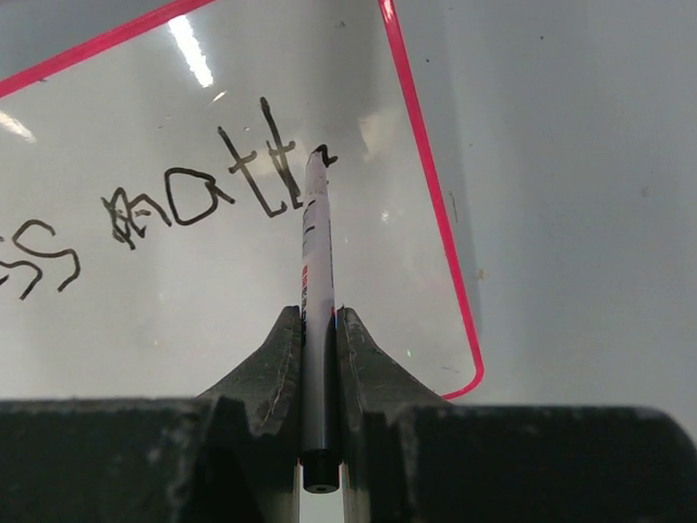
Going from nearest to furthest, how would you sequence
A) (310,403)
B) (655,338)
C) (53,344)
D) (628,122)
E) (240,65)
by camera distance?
(310,403)
(240,65)
(53,344)
(655,338)
(628,122)

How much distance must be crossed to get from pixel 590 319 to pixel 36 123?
0.371 m

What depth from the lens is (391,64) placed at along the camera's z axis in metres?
0.204

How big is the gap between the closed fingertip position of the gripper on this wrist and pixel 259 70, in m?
0.116

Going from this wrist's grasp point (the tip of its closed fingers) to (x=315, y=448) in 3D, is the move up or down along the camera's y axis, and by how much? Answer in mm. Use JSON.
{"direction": "down", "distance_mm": 22}

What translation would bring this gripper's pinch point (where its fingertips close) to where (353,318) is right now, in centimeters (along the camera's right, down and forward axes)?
(1.0, -0.2, -2.0)

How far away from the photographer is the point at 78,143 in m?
0.208

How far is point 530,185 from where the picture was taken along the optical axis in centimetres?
37.8

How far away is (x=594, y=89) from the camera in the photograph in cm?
37.9

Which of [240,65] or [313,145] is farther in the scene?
[313,145]

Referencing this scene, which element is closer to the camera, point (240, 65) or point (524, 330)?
point (240, 65)

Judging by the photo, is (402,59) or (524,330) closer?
(402,59)

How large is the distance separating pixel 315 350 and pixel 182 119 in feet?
0.457

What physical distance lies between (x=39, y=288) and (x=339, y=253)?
169mm

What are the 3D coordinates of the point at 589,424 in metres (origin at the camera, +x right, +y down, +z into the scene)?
(0.017, 0.012, 0.034)

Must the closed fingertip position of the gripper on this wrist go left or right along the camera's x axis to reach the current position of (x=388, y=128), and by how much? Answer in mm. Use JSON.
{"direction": "right", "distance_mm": 27}

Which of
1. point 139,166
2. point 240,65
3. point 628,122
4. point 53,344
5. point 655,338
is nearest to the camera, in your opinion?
point 240,65

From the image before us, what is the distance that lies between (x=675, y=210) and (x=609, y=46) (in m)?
0.141

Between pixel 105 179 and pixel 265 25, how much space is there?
0.345 ft

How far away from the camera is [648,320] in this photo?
350 millimetres

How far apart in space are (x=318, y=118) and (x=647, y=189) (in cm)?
28.0

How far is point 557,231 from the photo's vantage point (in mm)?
369

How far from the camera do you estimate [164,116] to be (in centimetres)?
20.6

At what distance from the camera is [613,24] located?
0.384 meters

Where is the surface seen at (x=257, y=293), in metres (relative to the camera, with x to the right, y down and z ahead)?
(-0.053, 0.019, 0.269)

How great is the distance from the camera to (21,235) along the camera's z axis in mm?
232

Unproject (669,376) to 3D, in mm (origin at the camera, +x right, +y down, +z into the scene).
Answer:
(228, 82, 343)
